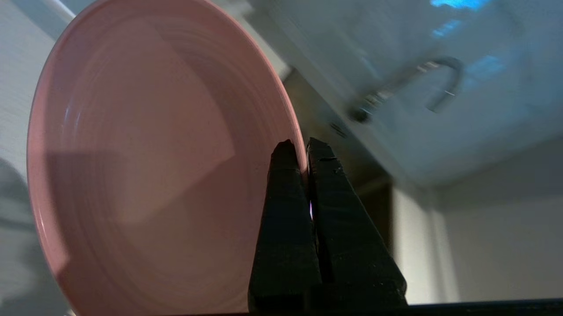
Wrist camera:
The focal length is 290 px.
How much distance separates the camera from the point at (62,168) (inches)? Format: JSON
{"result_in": 8.8}
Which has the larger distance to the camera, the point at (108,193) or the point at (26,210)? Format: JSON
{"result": "point at (26,210)"}
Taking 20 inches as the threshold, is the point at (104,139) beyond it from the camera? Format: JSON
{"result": false}
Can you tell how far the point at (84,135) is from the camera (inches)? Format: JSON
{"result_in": 8.7}
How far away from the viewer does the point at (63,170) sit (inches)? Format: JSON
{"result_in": 8.9}
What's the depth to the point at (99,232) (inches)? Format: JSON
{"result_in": 8.6}
